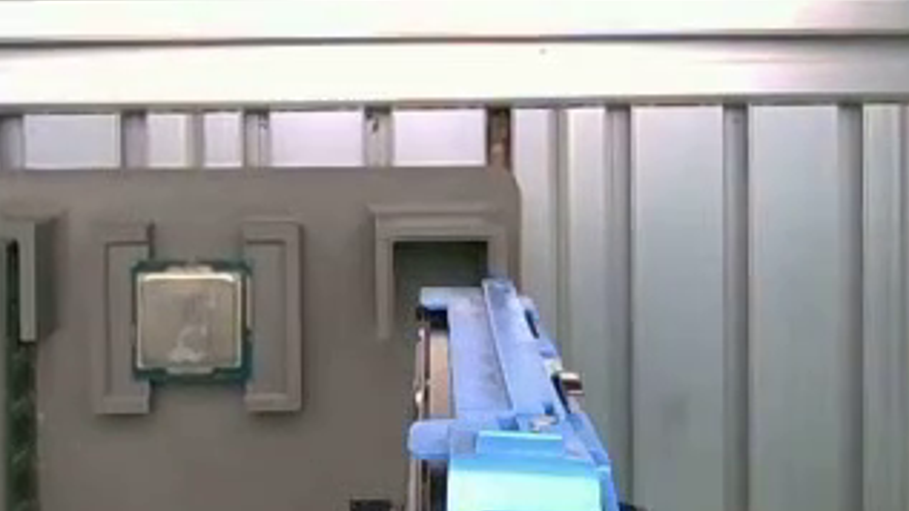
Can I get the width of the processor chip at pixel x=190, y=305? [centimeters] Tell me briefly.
The physical width of the processor chip at pixel x=190, y=305 comes out to 3.4 cm.
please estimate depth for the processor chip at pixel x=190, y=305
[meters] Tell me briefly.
From the viewpoint of this photo, the processor chip at pixel x=190, y=305 is 0.349 m away.
